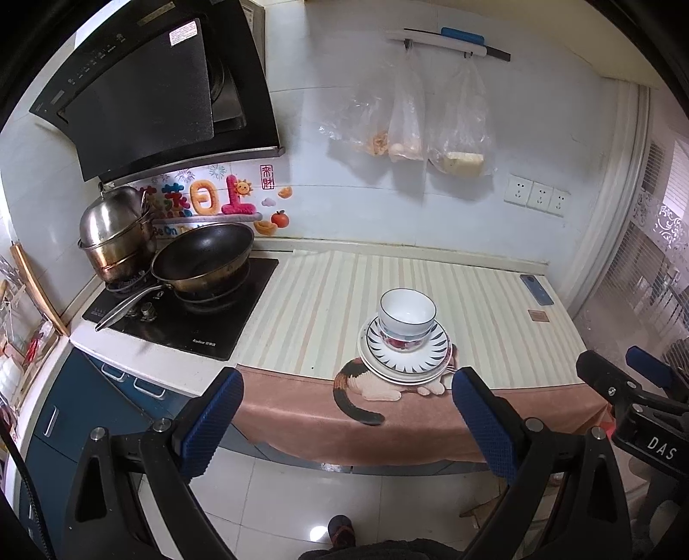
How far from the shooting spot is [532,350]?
55.8cm

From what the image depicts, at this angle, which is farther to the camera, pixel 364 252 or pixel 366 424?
pixel 364 252

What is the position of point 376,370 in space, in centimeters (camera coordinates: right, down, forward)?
(5.8, 14.9, 48.8)

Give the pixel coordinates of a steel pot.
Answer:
[116,233]

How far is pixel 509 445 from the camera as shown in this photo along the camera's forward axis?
6.2cm

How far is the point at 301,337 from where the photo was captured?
60.0 centimetres

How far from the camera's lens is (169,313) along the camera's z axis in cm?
63.1

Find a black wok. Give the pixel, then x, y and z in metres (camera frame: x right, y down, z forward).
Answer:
[203,263], at (-0.428, -0.087, 0.701)

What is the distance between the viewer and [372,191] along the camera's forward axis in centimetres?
72.8

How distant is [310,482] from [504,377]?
3.042 ft

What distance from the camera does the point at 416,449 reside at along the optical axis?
48.2cm

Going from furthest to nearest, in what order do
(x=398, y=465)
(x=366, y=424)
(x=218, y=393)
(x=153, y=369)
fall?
(x=398, y=465)
(x=153, y=369)
(x=366, y=424)
(x=218, y=393)

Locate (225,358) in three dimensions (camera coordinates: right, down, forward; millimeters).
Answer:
(-272, 148, 538)

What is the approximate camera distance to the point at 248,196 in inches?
30.34

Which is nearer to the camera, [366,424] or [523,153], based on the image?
[366,424]

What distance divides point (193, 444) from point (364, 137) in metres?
0.66

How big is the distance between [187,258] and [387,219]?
62.1 centimetres

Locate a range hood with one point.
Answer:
(159, 95)

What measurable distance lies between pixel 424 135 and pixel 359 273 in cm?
44.1

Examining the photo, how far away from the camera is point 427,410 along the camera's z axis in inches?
18.12
